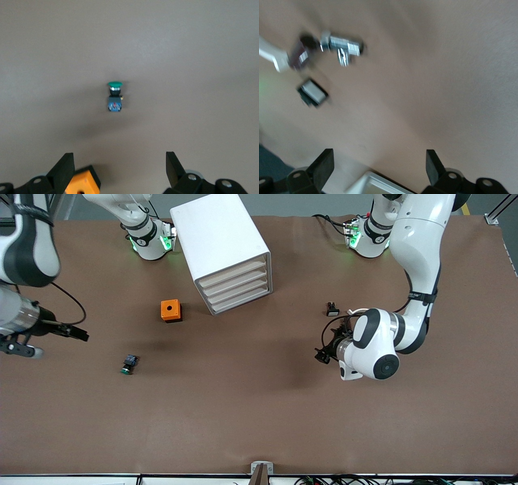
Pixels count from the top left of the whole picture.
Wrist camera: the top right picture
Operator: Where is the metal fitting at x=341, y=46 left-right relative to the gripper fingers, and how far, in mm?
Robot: left: 57 mm
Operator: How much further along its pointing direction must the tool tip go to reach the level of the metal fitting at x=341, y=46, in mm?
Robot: 68 mm
